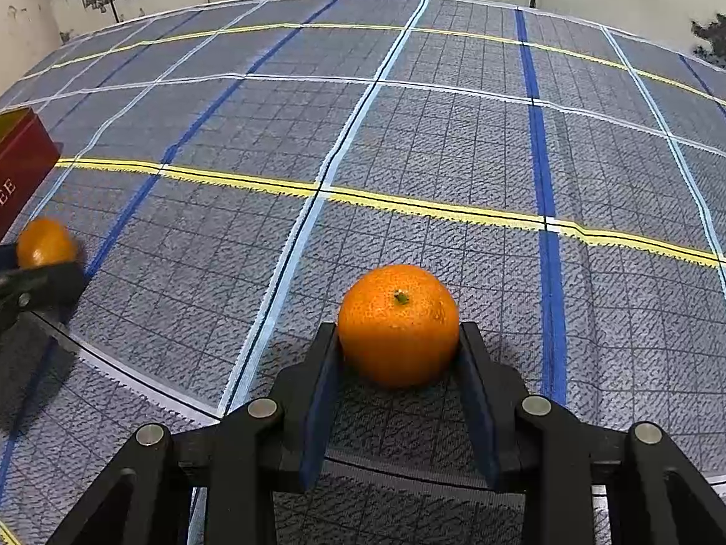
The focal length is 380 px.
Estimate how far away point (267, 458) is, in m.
0.064
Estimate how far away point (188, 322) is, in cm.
13.2
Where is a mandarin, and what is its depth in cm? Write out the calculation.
Location: (397, 325)
Edges: (393, 265), (403, 387)
Size in the image = √((403 - 393)² + (387 - 265)²) = 122 px
Actual size ≈ 3.6 cm
Distance = focal length · actual size / size in the image = 380 · 3.6 / 122 = 11.2 cm
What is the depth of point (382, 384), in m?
0.109
